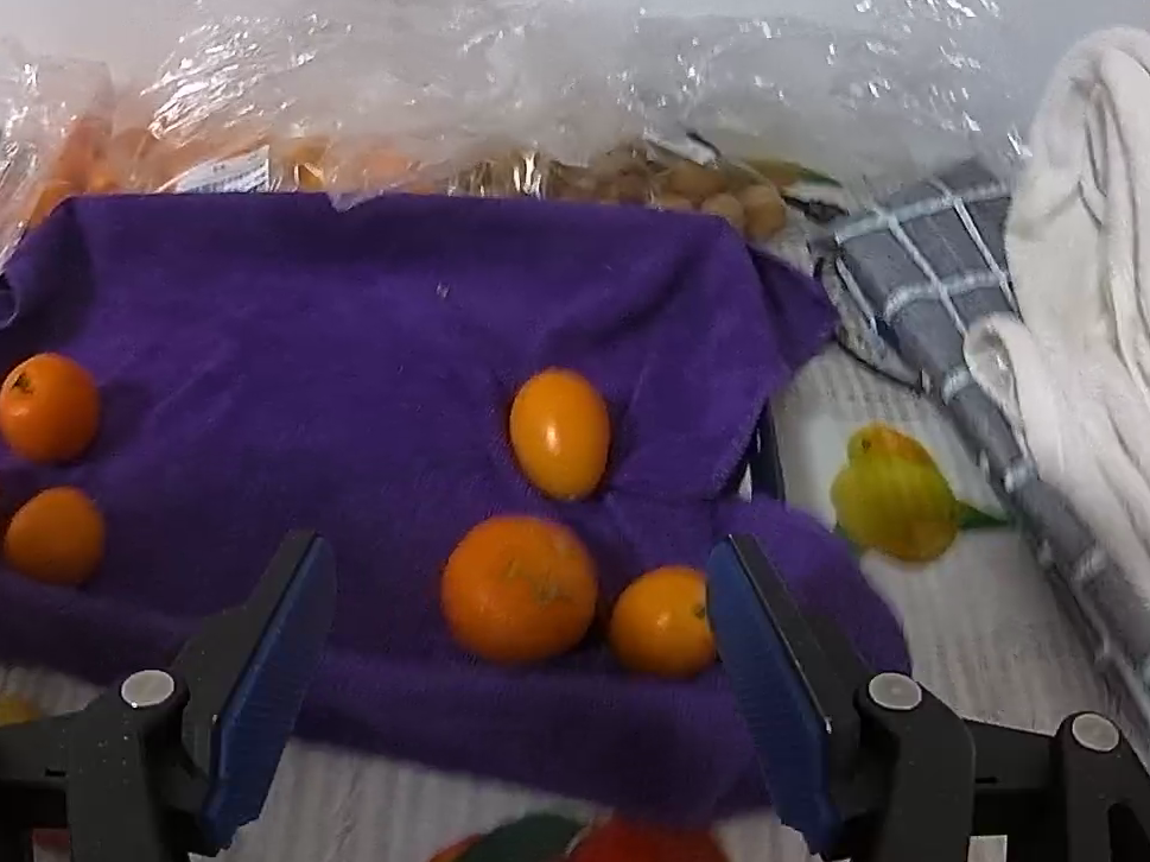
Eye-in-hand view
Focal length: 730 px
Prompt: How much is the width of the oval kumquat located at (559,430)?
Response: Around 3.2cm.

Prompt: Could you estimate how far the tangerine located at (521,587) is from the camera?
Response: Around 18.0cm.

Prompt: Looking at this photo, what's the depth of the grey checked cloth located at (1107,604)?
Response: Around 16.9cm.

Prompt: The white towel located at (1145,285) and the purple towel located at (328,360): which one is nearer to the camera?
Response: The white towel.

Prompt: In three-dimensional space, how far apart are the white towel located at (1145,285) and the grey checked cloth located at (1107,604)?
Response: Around 11.1cm.

